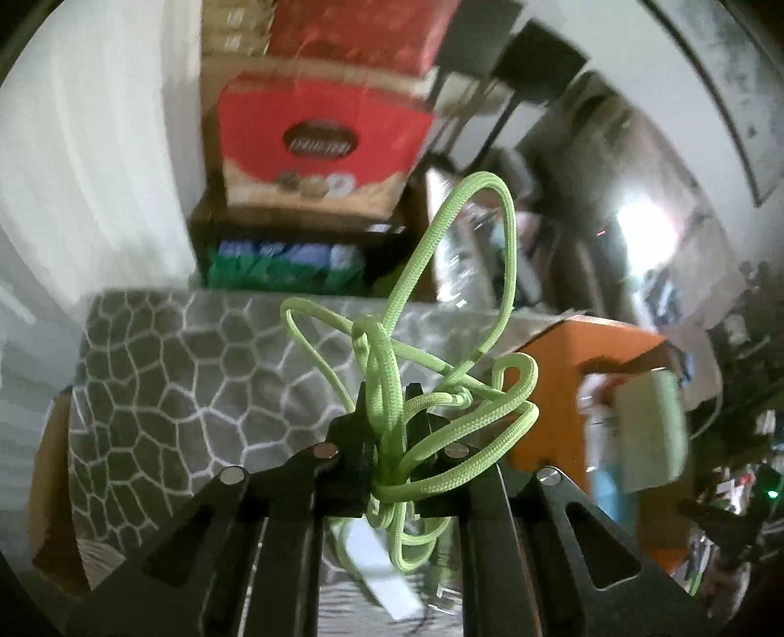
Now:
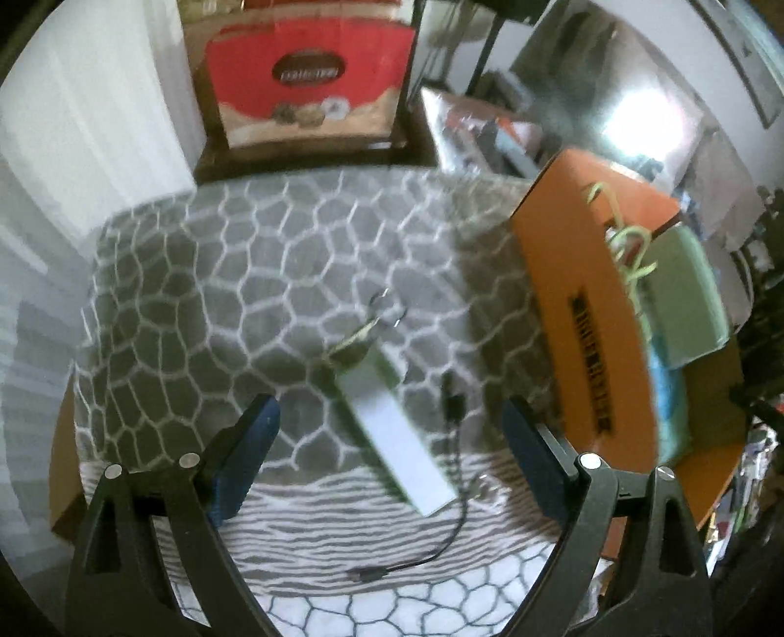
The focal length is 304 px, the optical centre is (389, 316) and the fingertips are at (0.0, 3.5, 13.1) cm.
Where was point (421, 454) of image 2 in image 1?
[394, 574]
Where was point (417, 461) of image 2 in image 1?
[391, 579]
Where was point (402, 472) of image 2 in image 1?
[378, 587]
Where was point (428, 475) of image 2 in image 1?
[398, 589]
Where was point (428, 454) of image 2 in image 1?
[400, 574]
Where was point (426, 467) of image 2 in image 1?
[397, 582]
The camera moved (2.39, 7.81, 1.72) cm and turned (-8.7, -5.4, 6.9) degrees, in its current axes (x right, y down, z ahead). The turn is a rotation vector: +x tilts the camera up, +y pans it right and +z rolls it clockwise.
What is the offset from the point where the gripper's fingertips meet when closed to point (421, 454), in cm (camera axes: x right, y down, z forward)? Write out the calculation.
Match in image 1: (394, 574)
Lens distortion: too large to triangulate
Depth ≈ 15.4 cm
Right of the camera ≈ 1.8 cm
Down from the camera ≈ 7.6 cm
From the fingertips = (right, down, depth) - fingertips = (1.8, 7.6, 15.4) - (0.0, 3.5, 13.1) = (1.8, 4.1, 2.3) cm
Would closing now pinch that exact spot? no
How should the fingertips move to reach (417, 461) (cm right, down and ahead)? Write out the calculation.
Match in image 1: (391, 579)
Lens distortion: too large to triangulate
Depth ≈ 15.3 cm
Right of the camera ≈ 1.5 cm
Down from the camera ≈ 8.0 cm
From the fingertips = (right, down, depth) - fingertips = (1.5, 8.0, 15.3) - (0.0, 3.5, 13.1) = (1.5, 4.5, 2.2) cm
Would closing now pinch that exact spot? no
